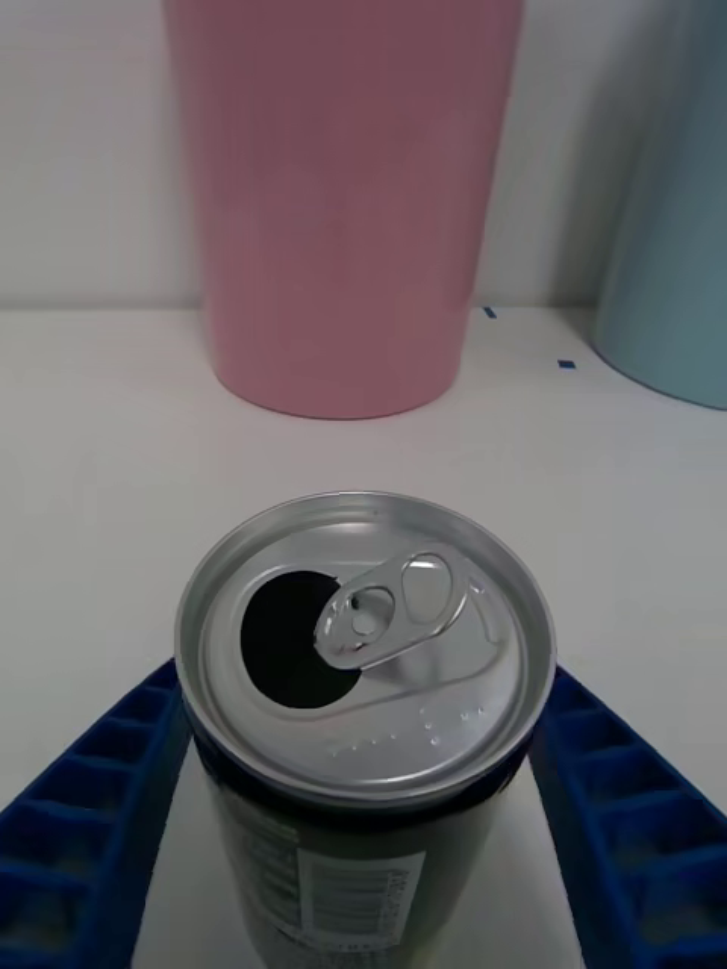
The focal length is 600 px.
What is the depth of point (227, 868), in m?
0.148
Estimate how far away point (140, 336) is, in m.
0.390
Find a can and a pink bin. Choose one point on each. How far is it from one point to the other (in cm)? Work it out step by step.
Can: at (355, 712), depth ≈ 7.7 cm
Pink bin: at (341, 193), depth ≈ 24.7 cm
Difference in the image plane ≈ 15.2 cm
Depth difference = 24.7 - 7.7 = 17.0 cm
Distance = √(difference in the image plane² + depth difference²) = √(15.2² + 17.0²) = 22.8 cm
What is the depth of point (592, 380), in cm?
36.4
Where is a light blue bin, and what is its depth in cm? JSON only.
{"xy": [665, 297], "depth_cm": 33.0}
